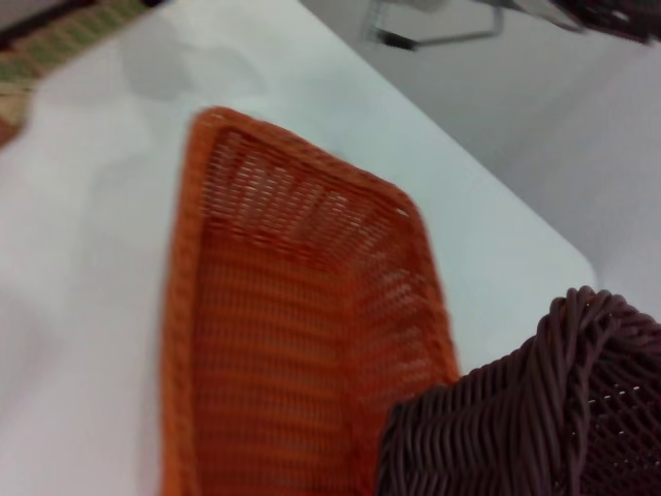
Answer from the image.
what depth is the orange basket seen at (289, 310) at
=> 47.0 cm.
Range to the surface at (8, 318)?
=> 35.5 cm.
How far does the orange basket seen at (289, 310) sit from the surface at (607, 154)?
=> 79.4 cm.
